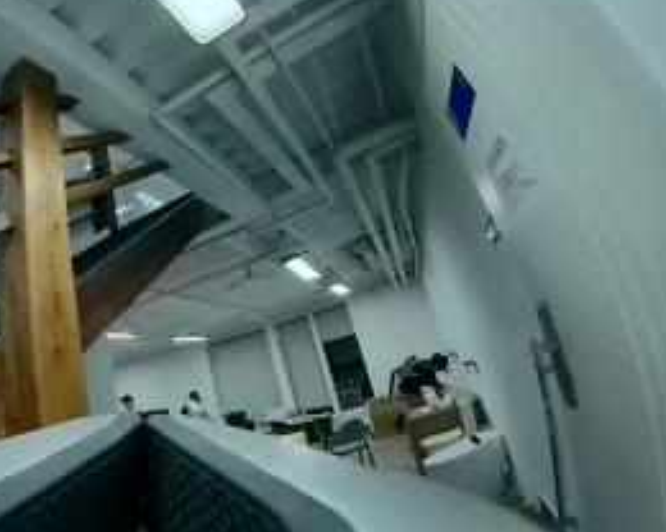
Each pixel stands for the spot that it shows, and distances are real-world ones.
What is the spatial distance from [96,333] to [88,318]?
5.9 centimetres

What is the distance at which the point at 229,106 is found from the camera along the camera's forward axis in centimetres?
166.0

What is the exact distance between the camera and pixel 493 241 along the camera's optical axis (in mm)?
1868

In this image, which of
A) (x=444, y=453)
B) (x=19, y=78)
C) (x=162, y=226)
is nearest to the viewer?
(x=19, y=78)

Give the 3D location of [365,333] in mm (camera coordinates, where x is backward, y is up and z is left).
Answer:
(-5417, -882, -432)

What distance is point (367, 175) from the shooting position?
2.812m

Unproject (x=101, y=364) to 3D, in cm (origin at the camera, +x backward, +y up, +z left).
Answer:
(-271.1, -86.0, 177.5)

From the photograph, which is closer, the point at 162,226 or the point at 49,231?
the point at 49,231

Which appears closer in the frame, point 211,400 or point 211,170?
point 211,170

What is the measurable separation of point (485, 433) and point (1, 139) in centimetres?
406.4

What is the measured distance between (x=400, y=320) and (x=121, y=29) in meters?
4.730

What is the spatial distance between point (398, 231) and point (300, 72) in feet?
8.715

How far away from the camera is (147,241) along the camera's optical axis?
1575 mm

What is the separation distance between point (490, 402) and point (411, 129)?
254.8cm

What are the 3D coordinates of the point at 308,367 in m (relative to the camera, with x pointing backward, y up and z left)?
(-5.051, -1.272, 0.264)

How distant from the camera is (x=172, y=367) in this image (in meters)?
4.734

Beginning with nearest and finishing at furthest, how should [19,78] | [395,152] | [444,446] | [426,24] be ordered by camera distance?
[19,78] < [426,24] < [395,152] < [444,446]

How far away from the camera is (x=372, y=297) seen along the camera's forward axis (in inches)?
213.35

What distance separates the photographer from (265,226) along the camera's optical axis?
3.195m

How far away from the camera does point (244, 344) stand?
5.011 m

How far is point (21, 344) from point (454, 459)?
341.9 cm

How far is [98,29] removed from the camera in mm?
1199

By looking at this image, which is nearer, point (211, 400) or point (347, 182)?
point (347, 182)
